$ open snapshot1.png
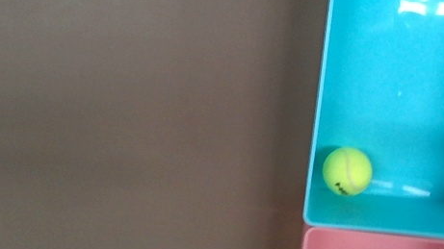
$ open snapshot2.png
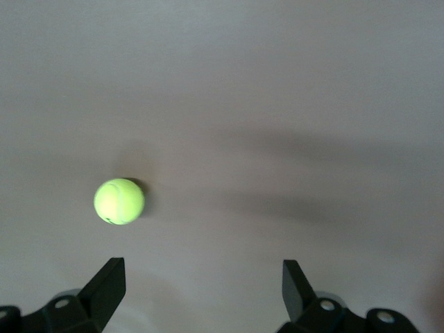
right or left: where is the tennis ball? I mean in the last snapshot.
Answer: Left
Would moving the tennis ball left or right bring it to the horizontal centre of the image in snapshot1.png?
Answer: Left
